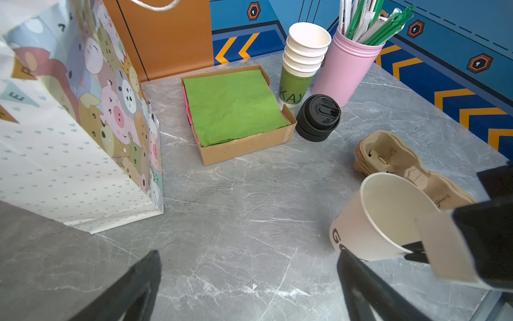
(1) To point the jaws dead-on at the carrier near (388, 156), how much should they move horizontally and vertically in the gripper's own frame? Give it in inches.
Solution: 11.6 in to the right and 3.2 in down
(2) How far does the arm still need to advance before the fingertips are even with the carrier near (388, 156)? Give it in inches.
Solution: about 11.0 in
